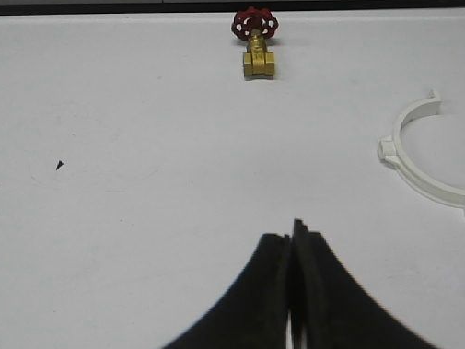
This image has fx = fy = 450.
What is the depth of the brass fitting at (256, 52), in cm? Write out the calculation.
Real size: about 3.0 cm
Edge pixels: (245, 52), (273, 52)
Apparent size = 273 - 245 = 28 px
Distance from the camera = focal length * real size / apparent size = 450 * 3.0 / 28 = 48.2 cm
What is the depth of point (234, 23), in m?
0.505
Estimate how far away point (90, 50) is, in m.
0.507
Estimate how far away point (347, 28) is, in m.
0.561
